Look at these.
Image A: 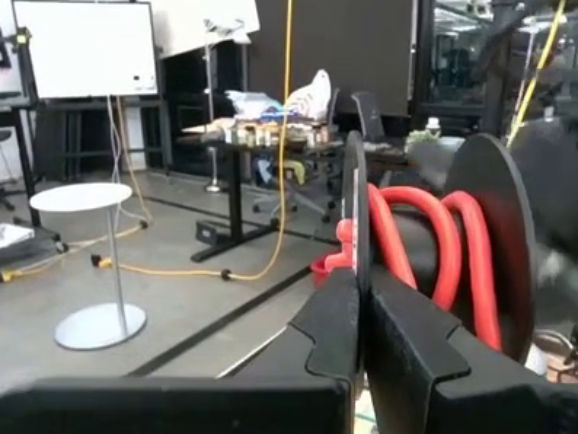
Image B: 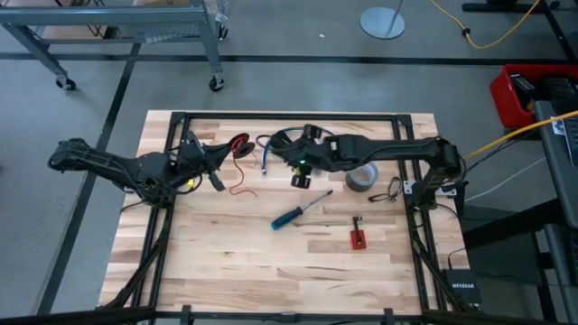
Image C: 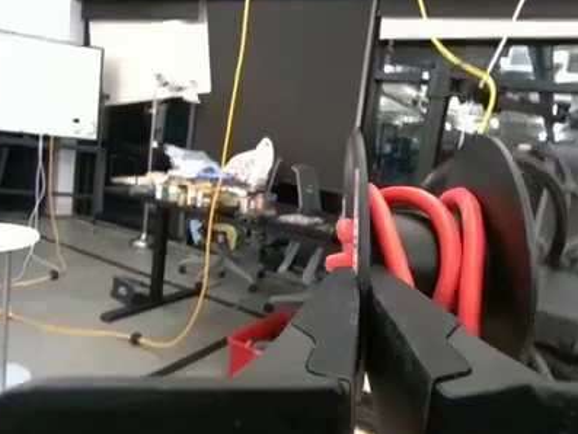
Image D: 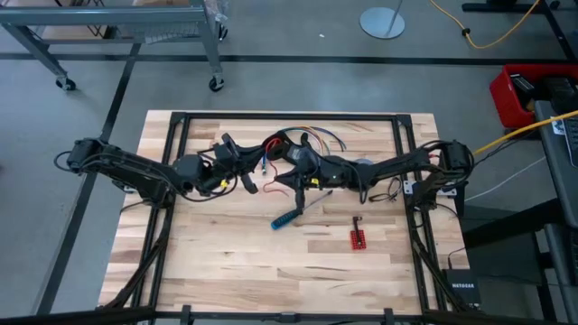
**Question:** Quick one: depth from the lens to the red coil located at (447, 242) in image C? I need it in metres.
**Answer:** 0.12

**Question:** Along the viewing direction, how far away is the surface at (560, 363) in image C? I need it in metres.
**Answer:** 0.23

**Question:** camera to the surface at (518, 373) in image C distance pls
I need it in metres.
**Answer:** 0.06

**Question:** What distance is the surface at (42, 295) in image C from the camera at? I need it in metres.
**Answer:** 3.20

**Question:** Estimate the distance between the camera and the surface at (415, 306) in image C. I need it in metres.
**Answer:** 0.08

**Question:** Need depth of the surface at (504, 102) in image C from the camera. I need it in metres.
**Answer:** 1.16

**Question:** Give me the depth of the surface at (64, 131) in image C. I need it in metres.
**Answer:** 4.36

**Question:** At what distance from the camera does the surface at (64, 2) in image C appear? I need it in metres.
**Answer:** 4.85

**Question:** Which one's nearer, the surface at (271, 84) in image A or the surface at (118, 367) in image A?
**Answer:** surface at (118, 367) in image A

